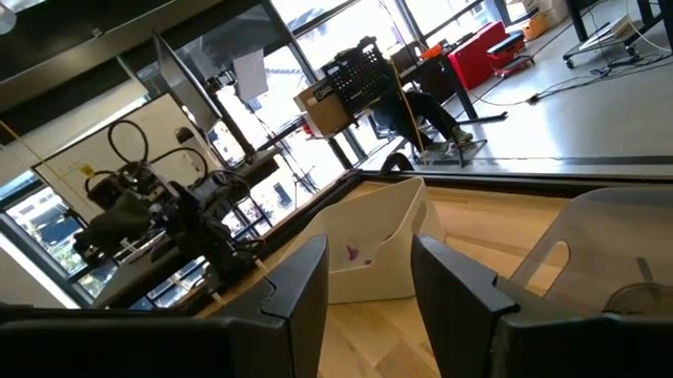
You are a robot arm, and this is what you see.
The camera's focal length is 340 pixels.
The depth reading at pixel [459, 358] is 7 centimetres.
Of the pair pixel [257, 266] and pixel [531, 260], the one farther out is pixel [257, 266].
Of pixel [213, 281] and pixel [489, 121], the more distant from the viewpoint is pixel [489, 121].
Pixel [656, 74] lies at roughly 226 centimetres from the camera.
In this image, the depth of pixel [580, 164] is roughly 191 centimetres.
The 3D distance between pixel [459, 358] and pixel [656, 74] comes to 312 centimetres.
